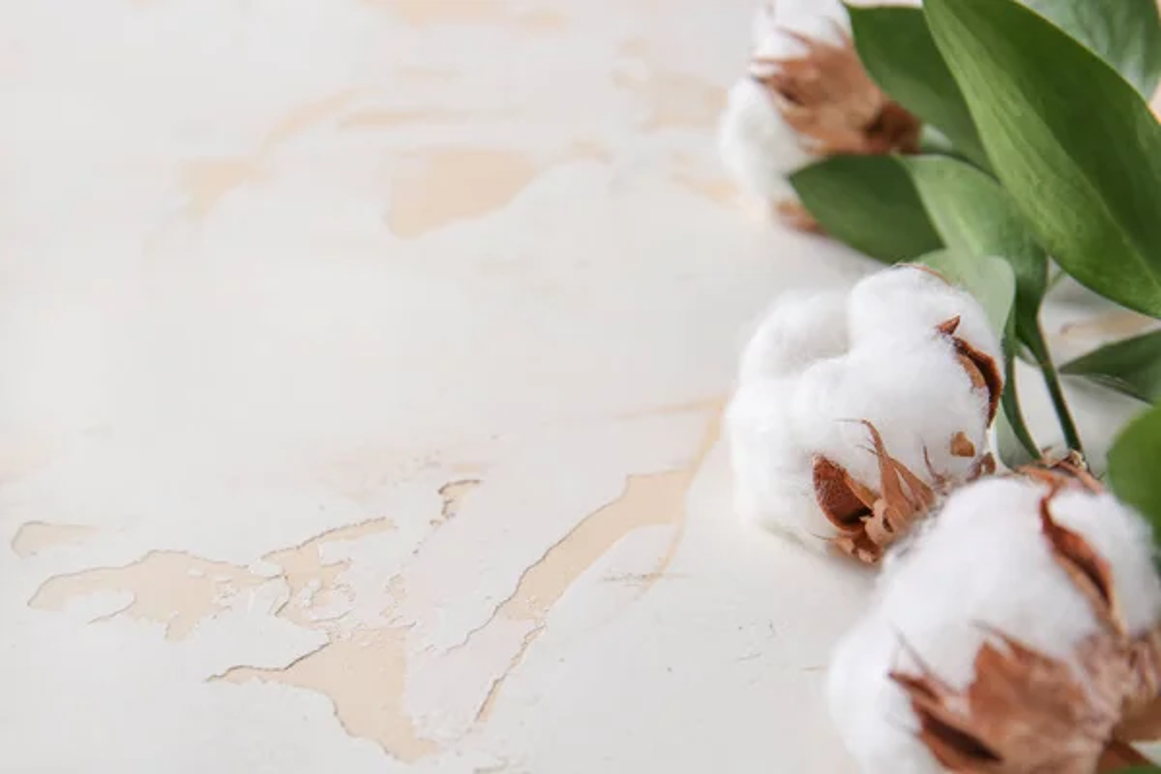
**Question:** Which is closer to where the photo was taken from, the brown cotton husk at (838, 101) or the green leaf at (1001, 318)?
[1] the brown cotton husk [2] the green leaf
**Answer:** 2

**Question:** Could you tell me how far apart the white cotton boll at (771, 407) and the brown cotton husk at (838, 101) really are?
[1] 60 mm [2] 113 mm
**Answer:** 2

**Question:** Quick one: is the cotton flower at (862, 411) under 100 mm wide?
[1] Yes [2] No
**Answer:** 1

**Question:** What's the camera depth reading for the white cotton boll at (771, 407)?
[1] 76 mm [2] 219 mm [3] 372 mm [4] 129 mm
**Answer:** 3

